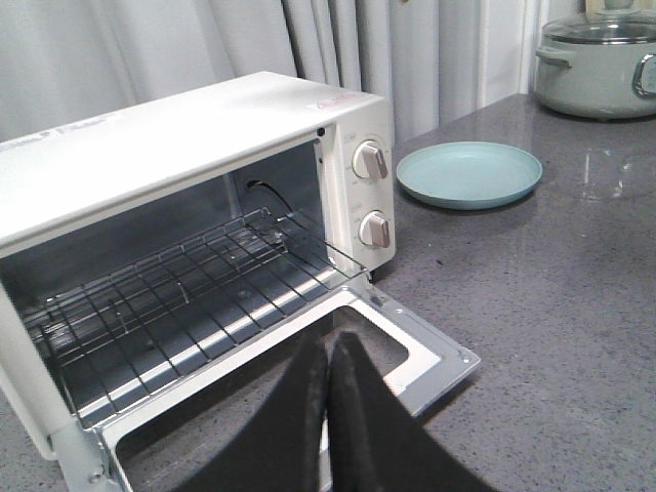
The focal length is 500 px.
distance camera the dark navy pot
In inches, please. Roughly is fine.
No dark navy pot in this image.

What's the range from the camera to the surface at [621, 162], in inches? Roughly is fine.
28 inches.

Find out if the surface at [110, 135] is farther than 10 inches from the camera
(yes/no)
Yes.

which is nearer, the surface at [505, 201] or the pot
The surface at [505, 201].

